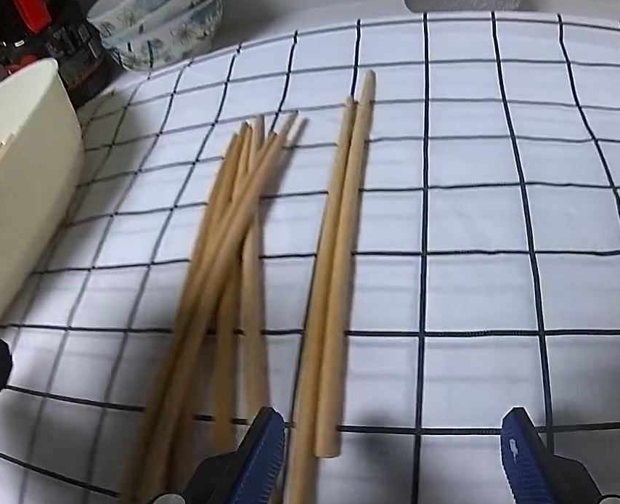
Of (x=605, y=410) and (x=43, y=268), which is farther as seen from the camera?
(x=43, y=268)

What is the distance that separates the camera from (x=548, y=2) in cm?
33.8

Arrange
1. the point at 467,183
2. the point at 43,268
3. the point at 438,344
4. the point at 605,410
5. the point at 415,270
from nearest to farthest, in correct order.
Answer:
the point at 605,410 → the point at 438,344 → the point at 415,270 → the point at 467,183 → the point at 43,268

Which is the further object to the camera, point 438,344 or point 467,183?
point 467,183

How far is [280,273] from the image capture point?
203 mm

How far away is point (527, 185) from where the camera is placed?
7.73 inches

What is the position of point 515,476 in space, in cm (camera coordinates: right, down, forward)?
(5.0, 5.5, 9.2)

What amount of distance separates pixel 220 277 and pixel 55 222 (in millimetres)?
150

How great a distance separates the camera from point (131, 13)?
309mm

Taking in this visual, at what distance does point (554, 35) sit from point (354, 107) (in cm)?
15.0

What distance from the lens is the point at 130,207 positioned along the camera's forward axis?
269 mm

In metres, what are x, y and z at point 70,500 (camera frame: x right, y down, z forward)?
(-0.117, 0.105, 0.161)

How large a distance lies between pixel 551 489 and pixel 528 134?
201 mm

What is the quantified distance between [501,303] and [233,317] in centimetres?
11.3

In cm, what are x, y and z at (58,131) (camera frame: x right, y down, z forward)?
(-17.5, -8.7, 26.6)

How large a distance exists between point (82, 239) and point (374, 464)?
0.749 feet

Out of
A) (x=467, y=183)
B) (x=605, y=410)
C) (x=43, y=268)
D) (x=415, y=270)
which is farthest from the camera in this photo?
(x=43, y=268)

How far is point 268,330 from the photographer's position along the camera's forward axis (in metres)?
0.186

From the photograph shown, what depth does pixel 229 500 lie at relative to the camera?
7.7cm

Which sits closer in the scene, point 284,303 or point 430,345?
point 430,345

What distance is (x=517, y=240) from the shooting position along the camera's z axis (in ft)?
0.593

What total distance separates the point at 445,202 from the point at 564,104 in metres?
0.116

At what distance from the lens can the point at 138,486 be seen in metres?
0.156
